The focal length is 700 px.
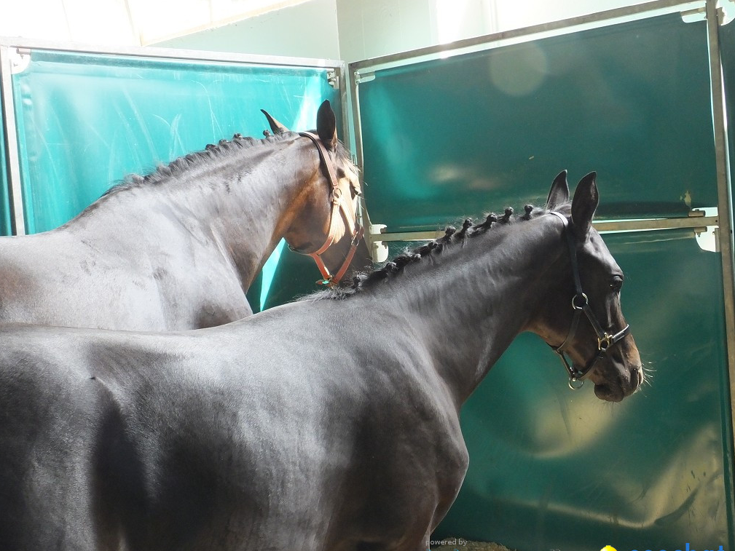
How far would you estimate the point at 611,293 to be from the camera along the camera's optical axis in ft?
7.93

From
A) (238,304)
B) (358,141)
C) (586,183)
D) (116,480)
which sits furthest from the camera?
(358,141)

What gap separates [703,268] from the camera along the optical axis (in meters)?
3.22

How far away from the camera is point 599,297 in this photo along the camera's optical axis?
2412 millimetres

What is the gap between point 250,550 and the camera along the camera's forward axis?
1628mm

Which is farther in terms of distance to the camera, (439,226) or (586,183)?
(439,226)

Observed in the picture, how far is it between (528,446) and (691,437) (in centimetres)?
83

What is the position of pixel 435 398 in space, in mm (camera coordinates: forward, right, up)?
(2087, 202, -366)

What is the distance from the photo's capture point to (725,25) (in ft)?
10.1

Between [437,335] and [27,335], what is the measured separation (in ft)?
4.02

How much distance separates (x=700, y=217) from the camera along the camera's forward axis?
126 inches

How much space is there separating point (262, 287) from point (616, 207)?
1.93m

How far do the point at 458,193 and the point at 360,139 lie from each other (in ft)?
2.51

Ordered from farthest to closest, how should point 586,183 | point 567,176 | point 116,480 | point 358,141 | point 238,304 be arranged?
point 358,141, point 567,176, point 238,304, point 586,183, point 116,480

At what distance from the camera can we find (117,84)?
3.40m

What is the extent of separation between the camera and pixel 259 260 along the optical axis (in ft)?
10.9

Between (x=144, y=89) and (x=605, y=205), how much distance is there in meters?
2.34

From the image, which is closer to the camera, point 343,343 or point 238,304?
point 343,343

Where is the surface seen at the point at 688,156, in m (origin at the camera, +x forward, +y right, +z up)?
(3.22, 1.47, 0.55)

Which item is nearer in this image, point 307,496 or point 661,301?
point 307,496

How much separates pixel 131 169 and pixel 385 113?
1.48m

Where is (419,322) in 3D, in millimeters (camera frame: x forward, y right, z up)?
(2228, 166, -150)

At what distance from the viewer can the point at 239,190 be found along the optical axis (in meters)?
3.21
